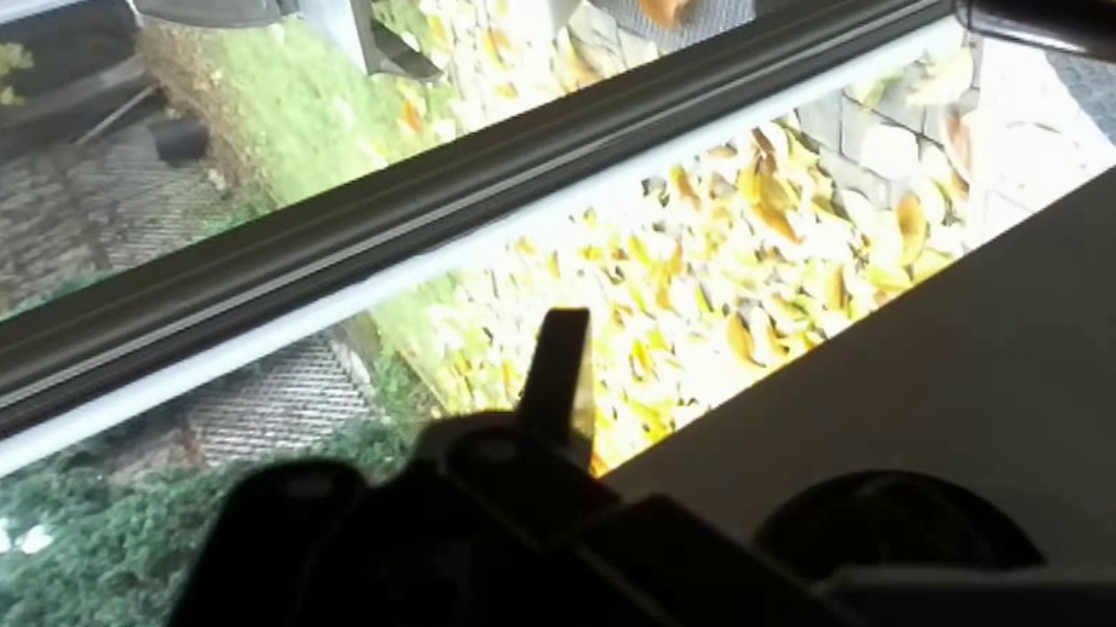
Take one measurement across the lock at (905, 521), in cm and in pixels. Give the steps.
Actual size ≈ 5.1 cm
Endpoints: (756, 531), (1008, 515)
Apparent size = √((1008 − 756)² + (531 − 515)²) = 253 px
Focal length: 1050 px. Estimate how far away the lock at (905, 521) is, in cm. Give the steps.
Depth = focal length × actual size / apparent size = 1050 × 5.1 / 253 = 21.2 cm
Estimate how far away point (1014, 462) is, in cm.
23.3
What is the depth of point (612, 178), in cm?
39.3
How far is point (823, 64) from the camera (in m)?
0.441
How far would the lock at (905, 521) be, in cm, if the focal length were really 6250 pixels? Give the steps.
Depth = focal length × actual size / apparent size = 6250 × 5.1 / 253 = 126.0 cm
